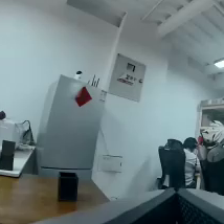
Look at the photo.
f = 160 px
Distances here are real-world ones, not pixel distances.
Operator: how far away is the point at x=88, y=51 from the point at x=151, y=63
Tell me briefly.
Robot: Just about 95 cm.
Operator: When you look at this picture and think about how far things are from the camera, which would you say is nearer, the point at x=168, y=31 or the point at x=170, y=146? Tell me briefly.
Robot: The point at x=170, y=146, by the look of it.
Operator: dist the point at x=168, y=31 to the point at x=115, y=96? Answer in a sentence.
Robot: I get 138 cm.
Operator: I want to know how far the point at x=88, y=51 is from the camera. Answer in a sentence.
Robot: The camera is 233 cm from the point at x=88, y=51.
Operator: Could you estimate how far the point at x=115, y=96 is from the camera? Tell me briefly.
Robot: Roughly 218 cm from the viewpoint.
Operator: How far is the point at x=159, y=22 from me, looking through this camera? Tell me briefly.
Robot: 238 cm, roughly.
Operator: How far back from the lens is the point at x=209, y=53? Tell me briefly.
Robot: Estimated at 265 cm.
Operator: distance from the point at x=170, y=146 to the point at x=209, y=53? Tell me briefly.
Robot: 216 cm
